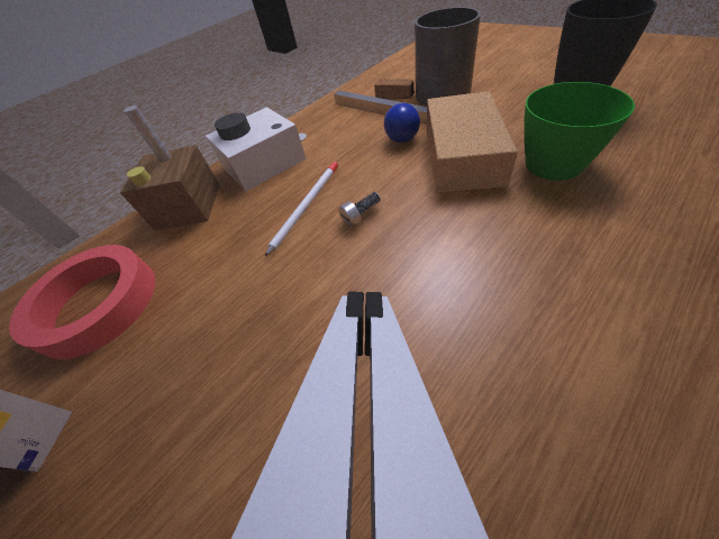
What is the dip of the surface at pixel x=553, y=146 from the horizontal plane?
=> 77°
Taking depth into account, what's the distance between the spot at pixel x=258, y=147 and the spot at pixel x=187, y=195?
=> 9.3 centimetres
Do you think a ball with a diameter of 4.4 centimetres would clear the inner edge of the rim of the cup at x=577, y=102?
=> yes
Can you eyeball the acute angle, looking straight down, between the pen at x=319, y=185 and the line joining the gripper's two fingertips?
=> 67°
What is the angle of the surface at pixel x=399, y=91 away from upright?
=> 1°
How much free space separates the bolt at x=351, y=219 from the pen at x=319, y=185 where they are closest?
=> 4.3 centimetres
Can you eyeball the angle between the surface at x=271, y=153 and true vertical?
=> 0°
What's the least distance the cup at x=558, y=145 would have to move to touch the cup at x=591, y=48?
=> 5.1 centimetres
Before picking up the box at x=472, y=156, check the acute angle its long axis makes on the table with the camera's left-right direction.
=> 87°
